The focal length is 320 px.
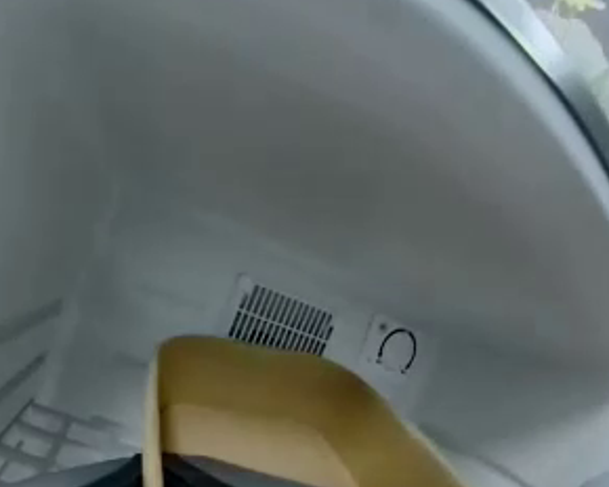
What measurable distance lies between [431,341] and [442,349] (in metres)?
0.013

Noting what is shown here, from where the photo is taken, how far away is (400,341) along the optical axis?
32.0 cm

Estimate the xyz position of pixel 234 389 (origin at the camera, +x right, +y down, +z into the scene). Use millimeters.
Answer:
(-34, 80, 161)

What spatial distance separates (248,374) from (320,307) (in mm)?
125

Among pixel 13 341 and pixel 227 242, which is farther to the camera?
pixel 227 242

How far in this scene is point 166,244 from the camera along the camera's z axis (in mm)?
227

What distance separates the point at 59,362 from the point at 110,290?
0.237 ft

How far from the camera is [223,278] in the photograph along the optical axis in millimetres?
246

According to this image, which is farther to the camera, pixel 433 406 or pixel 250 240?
pixel 433 406

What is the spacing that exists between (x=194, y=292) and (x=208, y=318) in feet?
0.078

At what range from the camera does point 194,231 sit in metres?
0.236

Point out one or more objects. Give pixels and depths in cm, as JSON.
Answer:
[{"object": "container", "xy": [303, 435], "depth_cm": 16.4}]

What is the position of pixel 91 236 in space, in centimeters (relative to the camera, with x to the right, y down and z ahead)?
(-14.7, -1.0, 19.1)

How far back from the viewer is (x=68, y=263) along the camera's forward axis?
6.33 inches

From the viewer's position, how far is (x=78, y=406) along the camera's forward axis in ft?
0.602

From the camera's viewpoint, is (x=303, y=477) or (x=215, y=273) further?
(x=215, y=273)

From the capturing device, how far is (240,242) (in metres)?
0.250

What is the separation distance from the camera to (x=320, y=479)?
0.473ft
